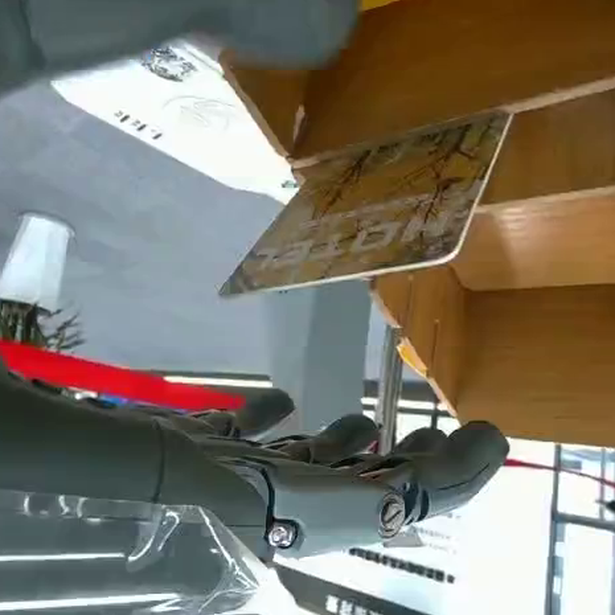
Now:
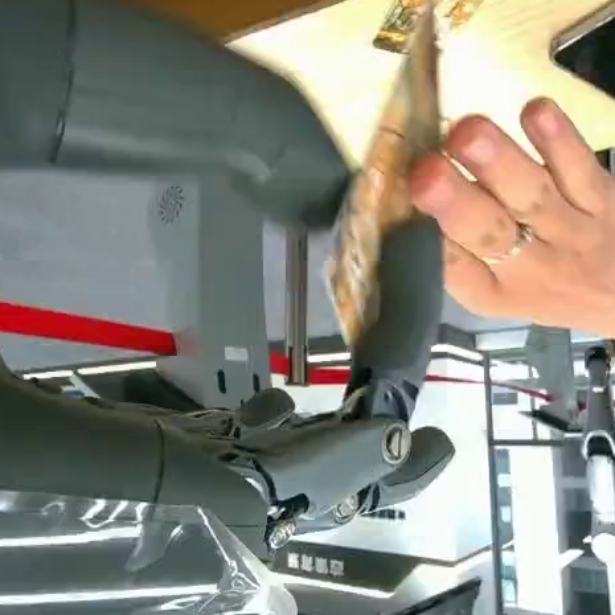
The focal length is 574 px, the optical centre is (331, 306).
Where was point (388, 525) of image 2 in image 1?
[433, 587]
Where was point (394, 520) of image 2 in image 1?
[441, 582]
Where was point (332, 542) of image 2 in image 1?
[374, 594]
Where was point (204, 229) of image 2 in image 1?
[316, 304]
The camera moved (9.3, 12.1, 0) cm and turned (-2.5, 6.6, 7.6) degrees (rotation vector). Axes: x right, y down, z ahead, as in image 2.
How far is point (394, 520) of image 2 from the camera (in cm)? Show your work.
In image 1: (441, 582)
Lens distortion: small
Without the rotation = (441, 582) rotated by (2.5, -6.6, -7.6) degrees = (405, 535)
Shift in y = 535 − 520 = 15 px
Pixels from centre = 535 − 306 = 229 px
Depth = (focal length × move down − pixels from centre × move ahead) ÷ shift = (574 × 12.1 − 229 × 0) ÷ 15 = (6945.4 − 0) ÷ 15 = 6945.4 ÷ 15 = 463.0 cm
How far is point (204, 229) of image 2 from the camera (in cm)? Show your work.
In image 1: (316, 304)
Lens distortion: small
Without the rotation = (316, 304) rotated by (2.5, -6.6, -7.6) degrees = (248, 285)
Shift in y = 285 − 229 = 56 px
Pixels from centre = 285 − 306 = -21 px
Depth = (focal length × move down − pixels from centre × move ahead) ÷ shift = (574 × 12.1 − (-21) × 0) ÷ 56 = (6945.4 − 0) ÷ 56 = 6945.4 ÷ 56 = 124.0 cm
